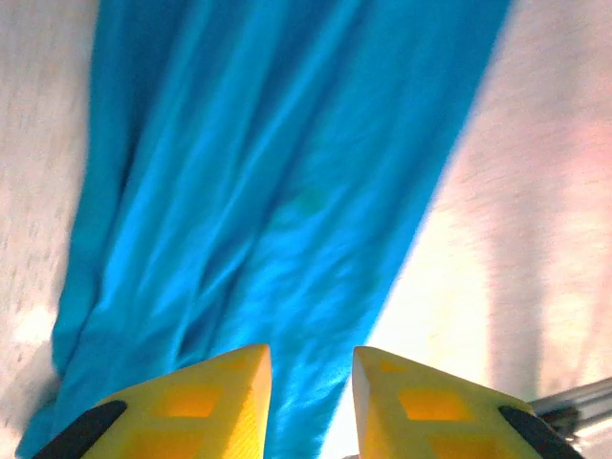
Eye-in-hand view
What forward advance puts the fingertips level with the wrinkled t-shirt at <268, 192> in centimetres? No need to be exact.

13

left or right of the gripper, the wrinkled t-shirt at <268, 192>?

left

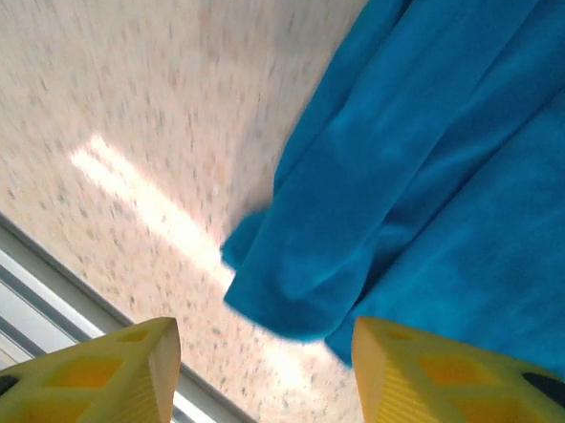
What forward advance puts the fingertips level with the t-shirt at <288, 289> in centimetres? No need to be exact.

8

left or right of the gripper, the t-shirt at <288, 289>?

right

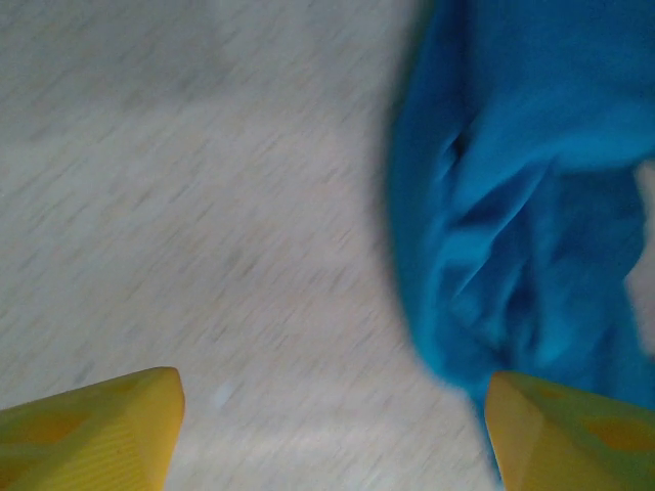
What forward advance puts the fingertips level with the t-shirt at <522, 194> in centimetres? No need to be exact.

12

left or right of the gripper, the t-shirt at <522, 194>?

right

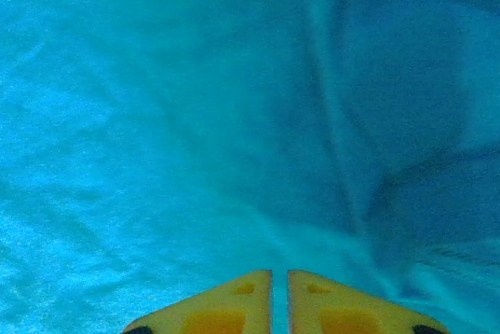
What forward advance puts the fingertips level with the t-shirt at <161, 112> in centimetres? No need to be exact.

4

left or right of the gripper, the t-shirt at <161, 112>?

left

